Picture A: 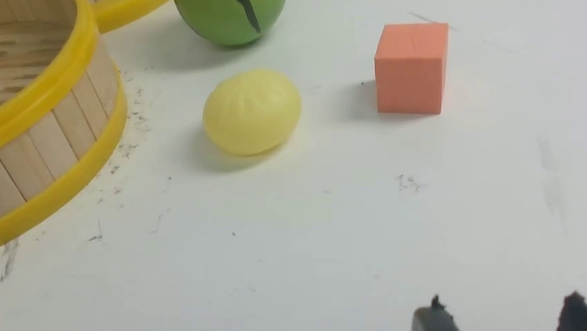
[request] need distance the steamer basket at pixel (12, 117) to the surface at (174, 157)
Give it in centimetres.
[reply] around 8.8 cm
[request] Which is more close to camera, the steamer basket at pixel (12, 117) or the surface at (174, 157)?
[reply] the steamer basket at pixel (12, 117)
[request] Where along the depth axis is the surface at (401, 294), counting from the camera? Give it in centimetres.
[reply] around 25.1 cm
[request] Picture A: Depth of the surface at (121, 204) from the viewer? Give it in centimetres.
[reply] around 32.6 cm
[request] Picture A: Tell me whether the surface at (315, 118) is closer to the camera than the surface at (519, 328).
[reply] no
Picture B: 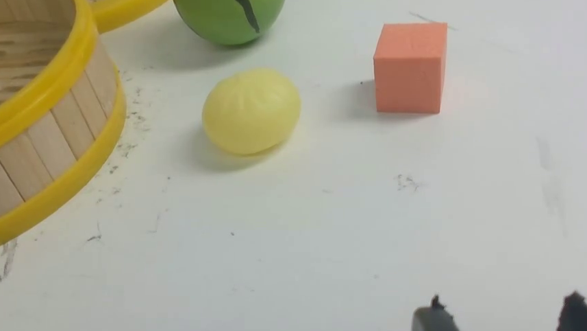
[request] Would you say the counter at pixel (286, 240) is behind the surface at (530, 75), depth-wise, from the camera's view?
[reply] no
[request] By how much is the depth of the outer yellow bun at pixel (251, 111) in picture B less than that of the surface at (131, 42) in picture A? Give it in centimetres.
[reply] 14.7 cm
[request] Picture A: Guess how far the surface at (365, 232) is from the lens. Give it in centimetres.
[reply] around 27.9 cm
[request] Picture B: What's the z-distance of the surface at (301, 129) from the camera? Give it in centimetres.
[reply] around 34.2 cm
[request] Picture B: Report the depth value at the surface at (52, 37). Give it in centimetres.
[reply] around 40.9 cm
